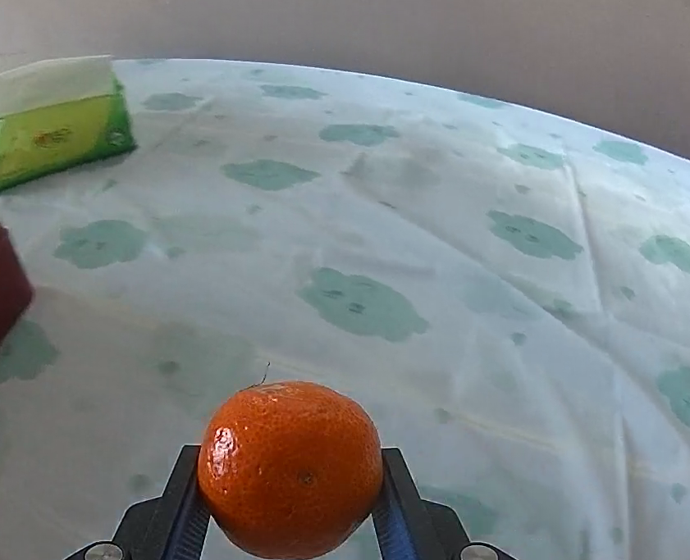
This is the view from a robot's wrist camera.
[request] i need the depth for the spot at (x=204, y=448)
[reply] Around 0.098m
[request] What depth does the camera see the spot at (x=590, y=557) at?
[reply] Around 0.157m
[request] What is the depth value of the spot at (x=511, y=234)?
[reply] Around 0.316m
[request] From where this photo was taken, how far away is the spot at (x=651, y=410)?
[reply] Around 0.212m
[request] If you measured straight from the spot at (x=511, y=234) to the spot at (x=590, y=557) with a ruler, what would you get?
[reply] Around 0.208m
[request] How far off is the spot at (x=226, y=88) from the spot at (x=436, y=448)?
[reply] Around 0.439m
